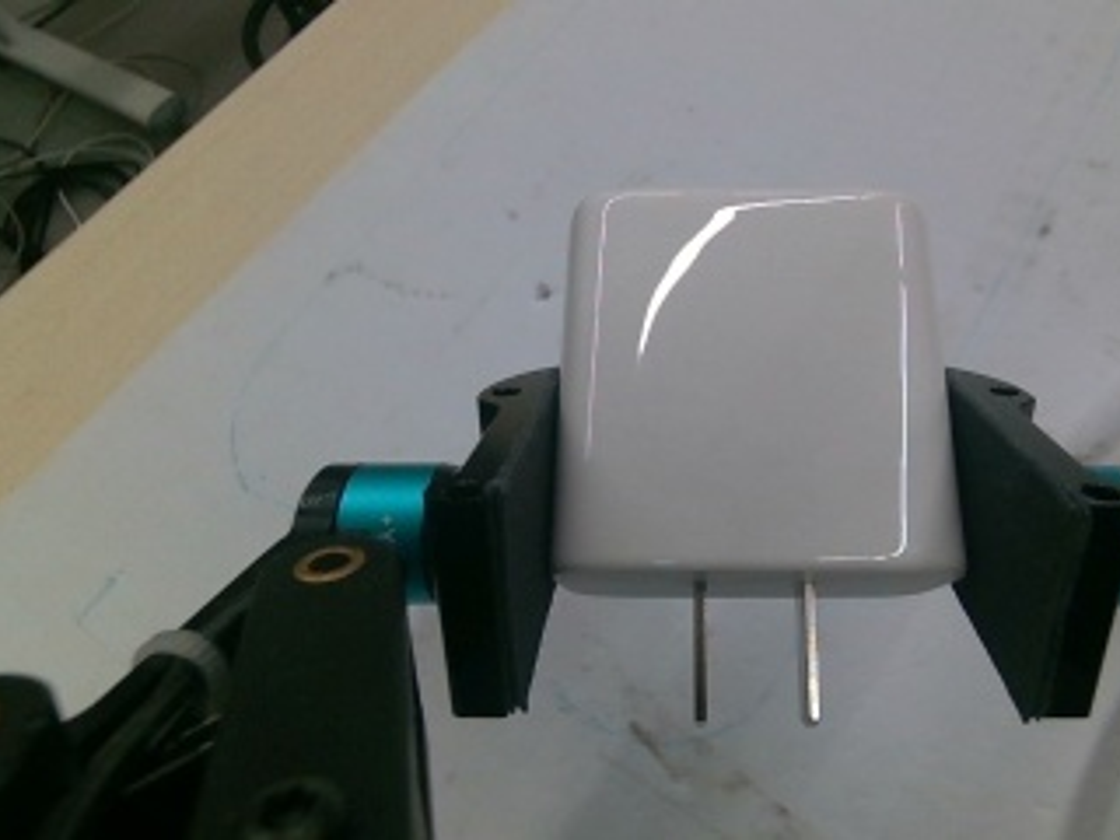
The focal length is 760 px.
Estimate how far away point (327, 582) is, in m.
0.069
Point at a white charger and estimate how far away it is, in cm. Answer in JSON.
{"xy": [757, 481], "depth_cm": 9.4}
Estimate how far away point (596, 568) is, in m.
0.092
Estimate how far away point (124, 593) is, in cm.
19.7
